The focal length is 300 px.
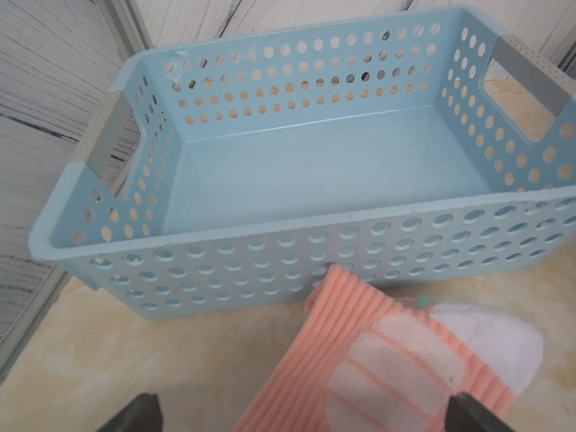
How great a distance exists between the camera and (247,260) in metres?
0.145

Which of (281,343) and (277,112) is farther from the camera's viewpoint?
(277,112)

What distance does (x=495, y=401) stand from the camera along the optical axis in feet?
0.363

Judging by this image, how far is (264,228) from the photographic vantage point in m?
0.129

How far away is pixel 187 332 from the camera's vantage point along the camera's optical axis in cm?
18.7

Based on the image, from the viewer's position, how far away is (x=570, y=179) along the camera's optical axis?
0.561 feet

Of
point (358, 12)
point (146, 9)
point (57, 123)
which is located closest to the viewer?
point (57, 123)

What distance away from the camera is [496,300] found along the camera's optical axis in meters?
0.182

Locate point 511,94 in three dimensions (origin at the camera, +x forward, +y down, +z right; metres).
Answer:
(0.322, -0.122, 0.241)

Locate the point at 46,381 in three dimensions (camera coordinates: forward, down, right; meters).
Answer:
(0.177, 0.094, -0.147)

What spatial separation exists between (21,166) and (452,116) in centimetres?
39.5

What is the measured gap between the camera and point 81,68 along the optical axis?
333 millimetres

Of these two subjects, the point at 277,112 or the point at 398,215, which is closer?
the point at 398,215

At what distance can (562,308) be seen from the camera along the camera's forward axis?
0.573ft

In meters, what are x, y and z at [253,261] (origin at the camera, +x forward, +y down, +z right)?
(0.147, 0.022, -0.017)

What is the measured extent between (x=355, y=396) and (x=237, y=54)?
267 millimetres

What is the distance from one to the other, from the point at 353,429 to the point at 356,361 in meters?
0.025

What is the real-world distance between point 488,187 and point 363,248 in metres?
0.159

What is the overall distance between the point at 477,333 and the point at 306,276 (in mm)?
83

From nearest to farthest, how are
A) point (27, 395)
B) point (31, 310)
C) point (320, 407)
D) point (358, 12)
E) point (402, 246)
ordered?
point (320, 407), point (402, 246), point (27, 395), point (31, 310), point (358, 12)

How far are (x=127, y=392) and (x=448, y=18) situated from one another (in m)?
0.358

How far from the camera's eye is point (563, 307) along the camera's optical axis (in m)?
0.175
